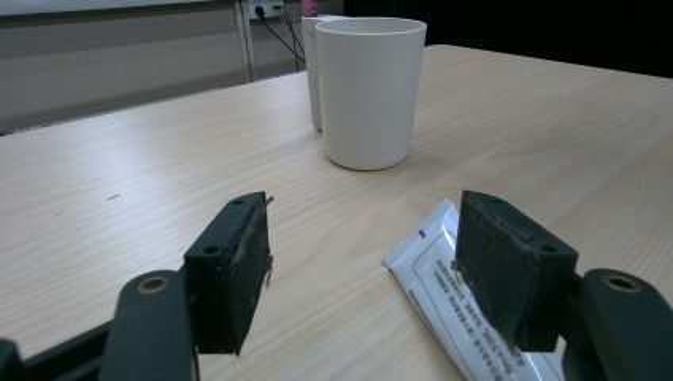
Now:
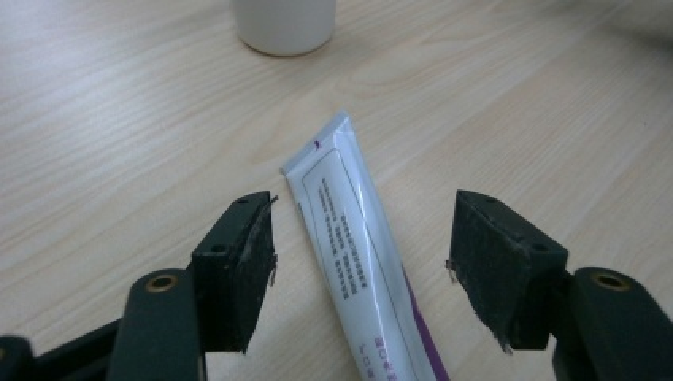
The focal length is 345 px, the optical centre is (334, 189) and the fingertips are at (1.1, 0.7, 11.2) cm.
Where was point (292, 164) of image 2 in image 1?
[396, 254]
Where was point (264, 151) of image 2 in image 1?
[363, 246]
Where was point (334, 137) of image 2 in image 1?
[441, 223]
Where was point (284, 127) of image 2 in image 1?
[378, 226]
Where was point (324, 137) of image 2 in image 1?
[429, 225]
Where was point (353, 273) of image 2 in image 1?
[503, 352]
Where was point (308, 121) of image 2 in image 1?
[401, 220]
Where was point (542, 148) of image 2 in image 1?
[656, 240]
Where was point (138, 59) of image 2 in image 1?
[236, 178]
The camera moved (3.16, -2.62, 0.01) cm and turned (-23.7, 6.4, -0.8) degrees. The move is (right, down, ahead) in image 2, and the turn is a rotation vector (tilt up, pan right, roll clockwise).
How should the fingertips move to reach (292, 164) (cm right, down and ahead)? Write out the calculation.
In image 1: (396, 254)
Lens distortion: small
Without the rotation = (396, 254) rotated by (23.7, -6.4, 0.8) degrees = (357, 110)
Parallax in x = 357 - 292 = 65 px
Pixels from centre = 357 - 334 = 23 px
Depth = (focal length * move right - pixels from centre * move ahead) / parallax = (345 * 3.16 - 23 * 0.01) / 65 = (1090.2 - 0.23) / 65 = 1089.97 / 65 = 16.8 cm
Right of the camera = (x - centre x) * depth / focal length = (292 - 334) * 16.8 / 345 = -2.0 cm
Down from the camera = (y - centre y) * depth / focal length = (164 - 189) * 16.8 / 345 = -1.2 cm
Offset = (right, down, depth) - fingertips = (-2.0, -1.2, 16.8) - (1.1, 0.7, 11.2) = (-3.1, -1.9, 5.6) cm
Would the fingertips close on that exact spot? no
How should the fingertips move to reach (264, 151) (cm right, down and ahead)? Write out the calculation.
In image 1: (363, 246)
Lens distortion: small
Without the rotation = (363, 246) rotated by (23.7, -6.4, 0.8) degrees = (324, 101)
Parallax in x = 324 - 264 = 60 px
Pixels from centre = 324 - 334 = -10 px
Depth = (focal length * move right - pixels from centre * move ahead) / parallax = (345 * 3.16 - (-10) * 0.01) / 60 = (1090.2 - (-0.1)) / 60 = 1090.3 / 60 = 18.2 cm
Right of the camera = (x - centre x) * depth / focal length = (264 - 334) * 18.2 / 345 = -3.7 cm
Down from the camera = (y - centre y) * depth / focal length = (151 - 189) * 18.2 / 345 = -2.0 cm
Offset = (right, down, depth) - fingertips = (-3.7, -2.0, 18.2) - (1.1, 0.7, 11.2) = (-4.8, -2.7, 7.0) cm
Would the fingertips close on that exact spot? no
